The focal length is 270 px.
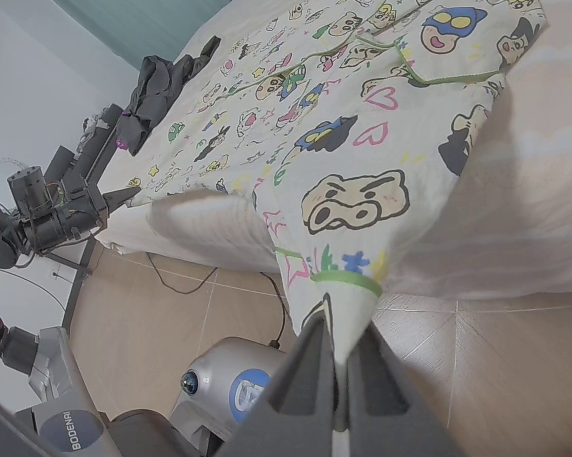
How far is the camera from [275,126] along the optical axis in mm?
277

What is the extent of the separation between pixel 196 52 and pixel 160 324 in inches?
47.48

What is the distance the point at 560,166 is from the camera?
0.348 ft

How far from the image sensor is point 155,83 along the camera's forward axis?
77.9 centimetres

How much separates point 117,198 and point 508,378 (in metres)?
0.751

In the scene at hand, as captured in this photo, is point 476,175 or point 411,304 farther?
point 411,304

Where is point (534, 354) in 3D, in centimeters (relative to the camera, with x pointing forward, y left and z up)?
(33.9, -42.4, -25.3)

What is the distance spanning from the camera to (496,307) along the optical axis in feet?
1.353

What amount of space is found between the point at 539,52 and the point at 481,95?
0.323ft

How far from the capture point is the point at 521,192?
5.03 inches

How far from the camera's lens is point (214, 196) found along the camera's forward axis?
341 mm

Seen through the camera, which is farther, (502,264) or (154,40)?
(154,40)

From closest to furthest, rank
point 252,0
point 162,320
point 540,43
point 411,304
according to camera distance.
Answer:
point 540,43
point 411,304
point 252,0
point 162,320

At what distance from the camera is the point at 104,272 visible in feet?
6.682

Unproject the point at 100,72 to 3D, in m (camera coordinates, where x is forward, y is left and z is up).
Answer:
(2.164, 1.970, 1.457)

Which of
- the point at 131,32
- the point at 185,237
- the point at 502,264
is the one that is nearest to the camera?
the point at 502,264

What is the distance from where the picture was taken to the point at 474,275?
0.760 feet

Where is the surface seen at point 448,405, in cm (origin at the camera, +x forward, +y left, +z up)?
(40.8, -28.4, -35.0)

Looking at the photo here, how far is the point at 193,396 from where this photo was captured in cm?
47.0

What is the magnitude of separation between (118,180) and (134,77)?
7.915 ft

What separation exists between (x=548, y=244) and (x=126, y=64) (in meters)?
3.365

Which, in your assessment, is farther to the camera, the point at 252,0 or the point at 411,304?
the point at 252,0

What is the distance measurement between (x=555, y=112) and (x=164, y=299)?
1410 mm
